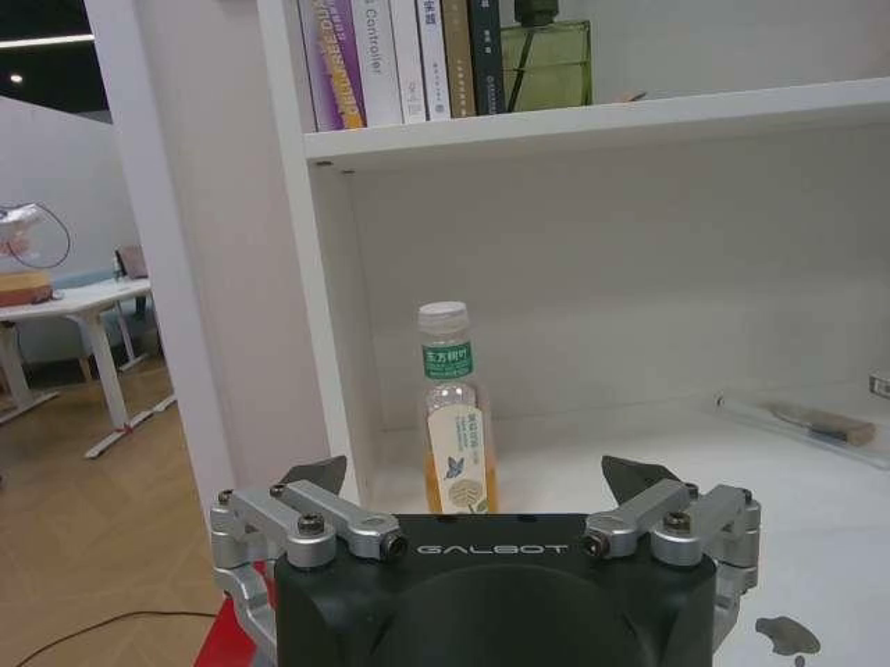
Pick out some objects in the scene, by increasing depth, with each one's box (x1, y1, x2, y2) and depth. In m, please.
white desk: [370, 374, 890, 667]; 0.433 m
book: [441, 0, 476, 118]; 0.440 m
book: [389, 0, 427, 124]; 0.441 m
book: [299, 0, 366, 131]; 0.442 m
book: [352, 0, 402, 126]; 0.443 m
book: [416, 0, 451, 120]; 0.444 m
book: [469, 0, 505, 115]; 0.453 m
green glass bottle: [502, 0, 592, 111]; 0.509 m
clear plastic tray: [713, 390, 890, 470]; 0.577 m
white desk: [0, 279, 174, 459]; 2.530 m

